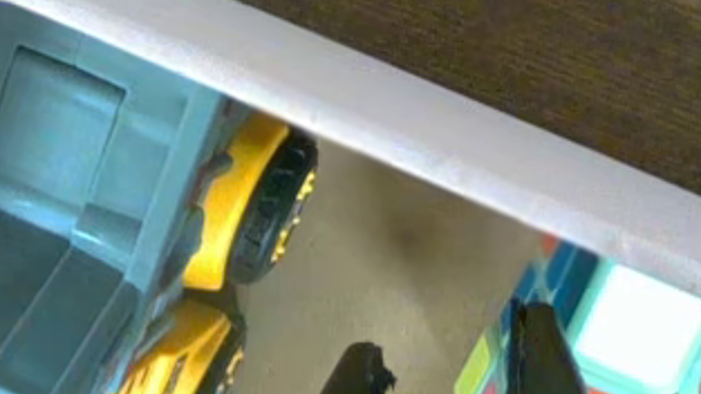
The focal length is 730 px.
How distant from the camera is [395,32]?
16.1 centimetres

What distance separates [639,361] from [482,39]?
0.076 metres

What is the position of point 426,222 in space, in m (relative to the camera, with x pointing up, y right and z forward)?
(-0.006, 0.018, 0.167)

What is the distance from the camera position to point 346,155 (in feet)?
0.542

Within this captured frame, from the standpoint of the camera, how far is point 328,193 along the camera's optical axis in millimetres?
167

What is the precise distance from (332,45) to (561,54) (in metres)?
0.052

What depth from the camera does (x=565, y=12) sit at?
15.6 cm

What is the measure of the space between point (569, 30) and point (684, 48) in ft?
0.083

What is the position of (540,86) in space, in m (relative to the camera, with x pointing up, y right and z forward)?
(0.025, 0.043, 0.160)

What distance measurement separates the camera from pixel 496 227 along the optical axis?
16.6 centimetres

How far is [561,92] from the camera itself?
15.9cm

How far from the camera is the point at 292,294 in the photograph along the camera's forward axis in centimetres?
17.5

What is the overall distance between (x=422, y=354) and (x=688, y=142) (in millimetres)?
78

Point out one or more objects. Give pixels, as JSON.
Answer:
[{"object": "box", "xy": [350, 86]}, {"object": "hard plastic truck", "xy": [14, 254]}]

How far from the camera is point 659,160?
0.160 meters
